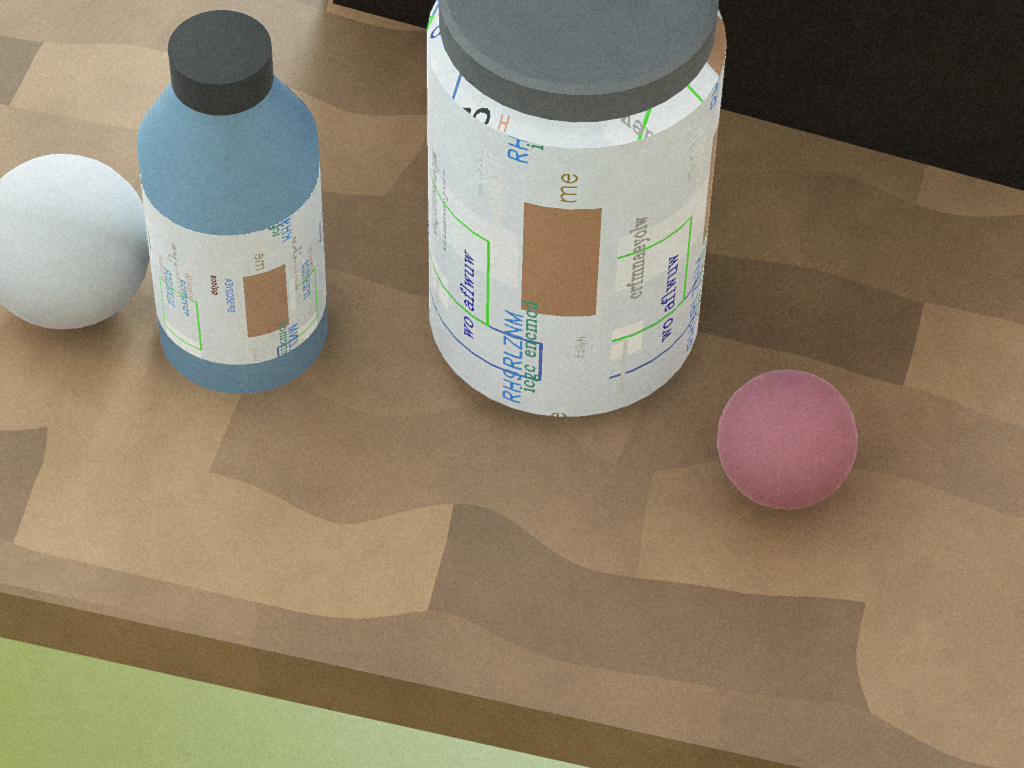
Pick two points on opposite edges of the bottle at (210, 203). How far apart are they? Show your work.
Actual size ≈ 5.3 cm
Edges: (144, 209), (320, 194)
Size in the image = √((320 − 144)² + (209 − 194)²) = 177 px
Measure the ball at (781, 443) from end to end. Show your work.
Actual size ≈ 4.2 cm
Edges: (734, 483), (840, 395)
Size in the image = √((840 − 734)² + (483 − 395)²) = 138 px
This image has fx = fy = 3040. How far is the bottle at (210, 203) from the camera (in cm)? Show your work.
Depth = focal length × actual size ÷ size in the image = 3040 × 5.3 ÷ 177 = 91.0 cm
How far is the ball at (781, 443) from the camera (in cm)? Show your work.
Depth = focal length × actual size ÷ size in the image = 3040 × 4.2 ÷ 138 = 92.5 cm
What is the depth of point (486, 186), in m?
0.879
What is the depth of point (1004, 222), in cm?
101.2
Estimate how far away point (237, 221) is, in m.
0.898
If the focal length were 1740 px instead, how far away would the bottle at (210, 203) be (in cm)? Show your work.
Depth = focal length × actual size ÷ size in the image = 1740 × 5.3 ÷ 177 = 52.1 cm
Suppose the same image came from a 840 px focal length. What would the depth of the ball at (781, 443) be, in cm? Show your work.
Depth = focal length × actual size ÷ size in the image = 840 × 4.2 ÷ 138 = 25.6 cm
